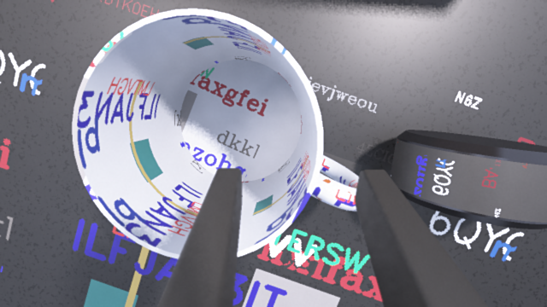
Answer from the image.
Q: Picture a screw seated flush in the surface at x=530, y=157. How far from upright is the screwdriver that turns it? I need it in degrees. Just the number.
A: 44
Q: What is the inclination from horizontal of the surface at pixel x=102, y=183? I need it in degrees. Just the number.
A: 90
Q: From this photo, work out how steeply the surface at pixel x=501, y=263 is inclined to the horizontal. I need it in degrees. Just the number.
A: 0
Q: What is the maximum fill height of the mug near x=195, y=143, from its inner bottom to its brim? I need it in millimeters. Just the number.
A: 103
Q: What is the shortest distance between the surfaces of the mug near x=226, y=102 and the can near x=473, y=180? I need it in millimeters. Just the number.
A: 19
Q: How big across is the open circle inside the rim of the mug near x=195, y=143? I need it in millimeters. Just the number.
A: 88
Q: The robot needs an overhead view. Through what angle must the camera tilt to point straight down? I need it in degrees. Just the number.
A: 10
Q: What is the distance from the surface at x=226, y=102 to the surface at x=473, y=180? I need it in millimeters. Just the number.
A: 147
